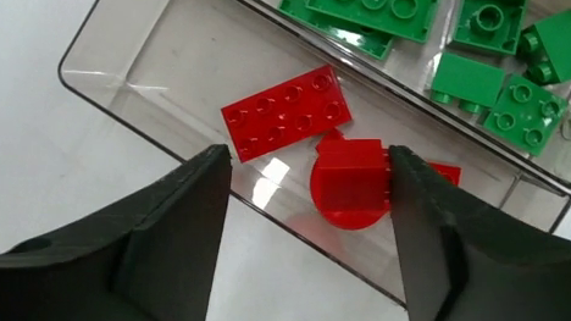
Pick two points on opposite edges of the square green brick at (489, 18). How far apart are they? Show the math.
True size ≈ 3.0 cm
Edge pixels: (460, 12), (520, 26)
Size in the image = √((520 - 460)² + (26 - 12)²) = 62 px
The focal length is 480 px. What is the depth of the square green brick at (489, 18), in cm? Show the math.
Depth = focal length · true size / size in the image = 480 · 3.0 / 62 = 23.2 cm
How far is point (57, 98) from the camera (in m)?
0.285
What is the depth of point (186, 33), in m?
0.278
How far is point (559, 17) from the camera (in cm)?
22.4
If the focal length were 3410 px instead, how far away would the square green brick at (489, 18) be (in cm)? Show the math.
Depth = focal length · true size / size in the image = 3410 · 3.0 / 62 = 165.0 cm
